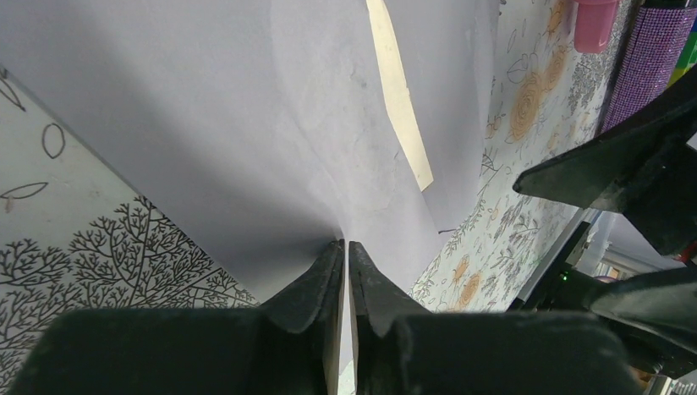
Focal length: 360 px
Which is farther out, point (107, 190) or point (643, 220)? point (643, 220)
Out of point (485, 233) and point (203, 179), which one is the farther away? point (485, 233)
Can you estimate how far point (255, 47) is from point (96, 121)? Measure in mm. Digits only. 44
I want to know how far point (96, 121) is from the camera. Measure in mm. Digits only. 82
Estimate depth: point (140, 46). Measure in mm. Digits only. 83
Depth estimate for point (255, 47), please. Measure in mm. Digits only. 101
